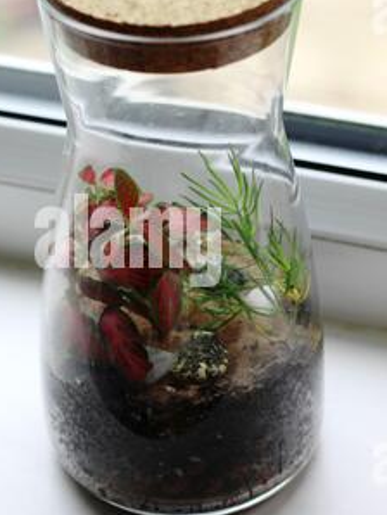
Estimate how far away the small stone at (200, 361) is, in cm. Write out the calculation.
Edge pixels: (173, 365), (228, 365)
Actual size ~ 2.7 cm
Apparent size = 228 - 173 = 55 px
Focal length ~ 1290 px
Distance = focal length * actual size / apparent size = 1290 * 2.7 / 55 = 63.3 cm
